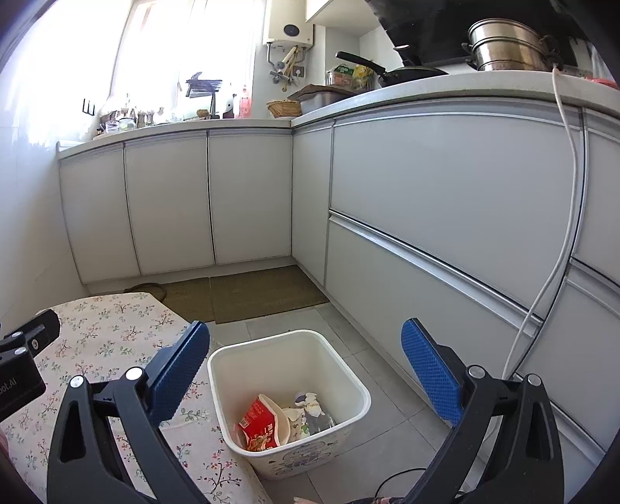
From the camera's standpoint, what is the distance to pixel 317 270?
99.2 cm

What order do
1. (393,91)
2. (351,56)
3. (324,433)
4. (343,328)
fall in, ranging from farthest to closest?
(343,328) > (351,56) > (393,91) > (324,433)

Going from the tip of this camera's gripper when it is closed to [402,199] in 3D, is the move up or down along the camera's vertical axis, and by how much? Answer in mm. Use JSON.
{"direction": "up", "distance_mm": 165}

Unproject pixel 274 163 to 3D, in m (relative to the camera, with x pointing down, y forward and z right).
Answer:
(-0.438, 1.059, -0.146)

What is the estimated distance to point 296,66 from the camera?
1320mm

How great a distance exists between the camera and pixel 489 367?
0.308m

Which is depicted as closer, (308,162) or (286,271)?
(308,162)

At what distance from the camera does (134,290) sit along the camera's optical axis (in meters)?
0.992

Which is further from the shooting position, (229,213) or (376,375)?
(229,213)

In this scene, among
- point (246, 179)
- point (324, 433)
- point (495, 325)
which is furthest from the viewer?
point (246, 179)

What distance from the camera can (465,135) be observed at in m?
0.313

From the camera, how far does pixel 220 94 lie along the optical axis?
1149mm

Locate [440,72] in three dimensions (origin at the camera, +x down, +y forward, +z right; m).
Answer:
(-0.589, 0.502, 0.433)

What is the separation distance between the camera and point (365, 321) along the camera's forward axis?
0.704 meters

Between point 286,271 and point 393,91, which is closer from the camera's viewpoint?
point 393,91

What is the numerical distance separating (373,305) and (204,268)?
855 millimetres

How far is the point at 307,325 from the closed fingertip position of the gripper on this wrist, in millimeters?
779

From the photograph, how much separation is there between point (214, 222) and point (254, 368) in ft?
2.620

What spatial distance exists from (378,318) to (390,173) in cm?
39.0

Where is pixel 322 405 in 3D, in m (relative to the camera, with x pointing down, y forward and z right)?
(0.327, 0.453, 0.039)

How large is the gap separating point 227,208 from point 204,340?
1038 millimetres

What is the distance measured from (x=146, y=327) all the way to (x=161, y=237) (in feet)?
2.213

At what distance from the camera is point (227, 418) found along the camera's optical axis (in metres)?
0.374

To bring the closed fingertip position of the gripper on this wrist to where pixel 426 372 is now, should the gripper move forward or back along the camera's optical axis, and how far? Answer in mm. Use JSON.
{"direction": "back", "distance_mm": 50}

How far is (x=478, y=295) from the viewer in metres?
0.343

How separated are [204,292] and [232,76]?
1.434 m

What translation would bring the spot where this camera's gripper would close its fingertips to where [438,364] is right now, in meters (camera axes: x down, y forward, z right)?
(0.003, -0.058, 0.048)
